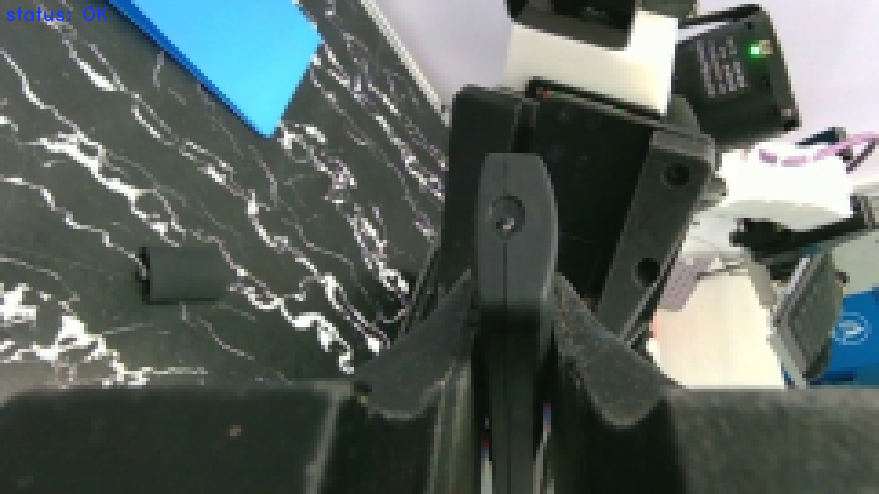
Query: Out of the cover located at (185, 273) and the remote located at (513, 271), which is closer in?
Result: The remote.
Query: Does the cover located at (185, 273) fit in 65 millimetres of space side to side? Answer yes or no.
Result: Yes.
